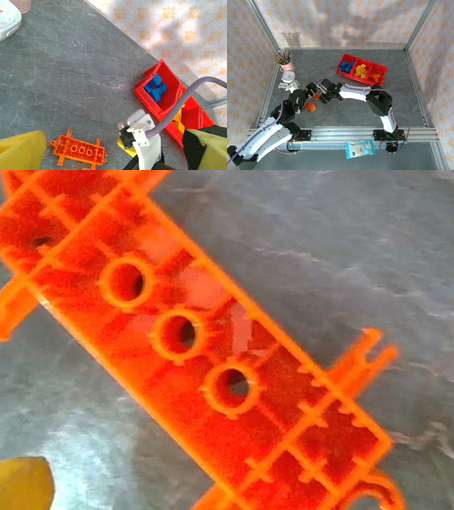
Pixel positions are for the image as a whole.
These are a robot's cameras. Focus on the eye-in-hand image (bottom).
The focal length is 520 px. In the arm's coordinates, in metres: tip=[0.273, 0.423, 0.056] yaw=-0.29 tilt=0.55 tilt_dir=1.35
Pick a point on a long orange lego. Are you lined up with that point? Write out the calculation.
Long orange lego: at (184, 346)
Where the gripper would land: (299, 464)
Gap right in the image: about -0.026 m
Gap up in the image: about 0.025 m
Image right, in the arm's axes = (cos(yaw), sin(yaw)) = (cos(-0.29), sin(-0.29)) = (0.958, -0.286)
Image up, in the arm's axes = (-sin(yaw), cos(yaw)) = (0.286, 0.958)
Move = gap right * image right + gap up * image up = -0.026 * (0.958, -0.286) + 0.025 * (0.286, 0.958) = (-0.018, 0.031) m
New position = tip + move = (0.273, 0.423) + (-0.018, 0.031) = (0.255, 0.454) m
Distance to move = sqrt((-0.018)^2 + 0.031^2) = 0.036 m
Lined up (within 0.02 m)? 0.036 >= 0.02, so no
